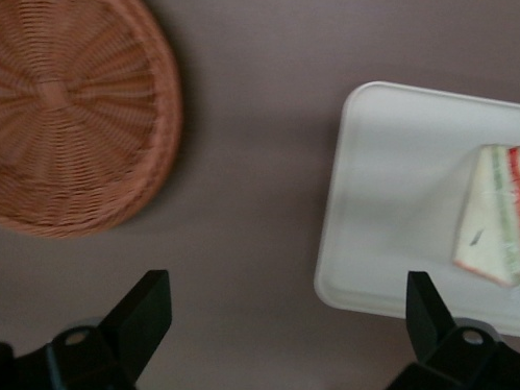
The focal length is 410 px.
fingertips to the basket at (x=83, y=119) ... Left 241 mm / up 36 mm / forward 279 mm.
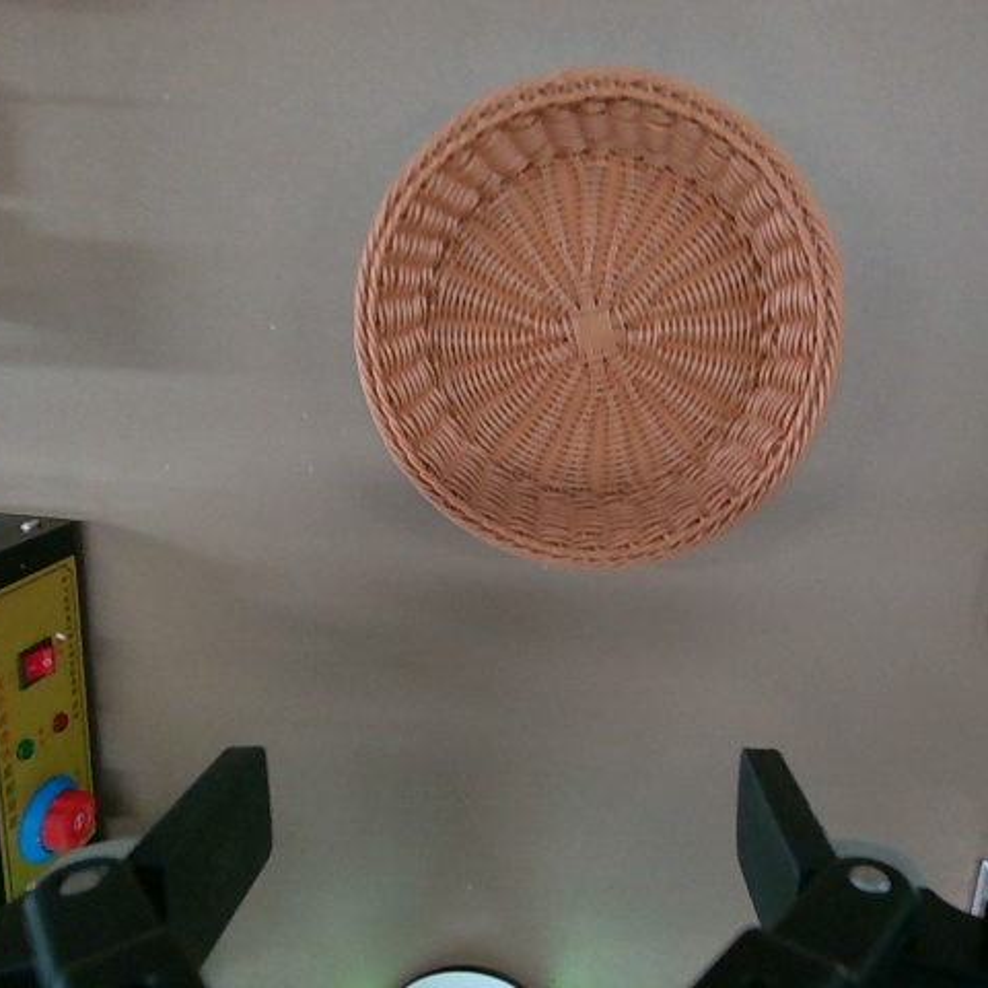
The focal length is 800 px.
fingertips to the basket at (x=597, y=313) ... Right 33 mm / up 115 mm / forward 376 mm.
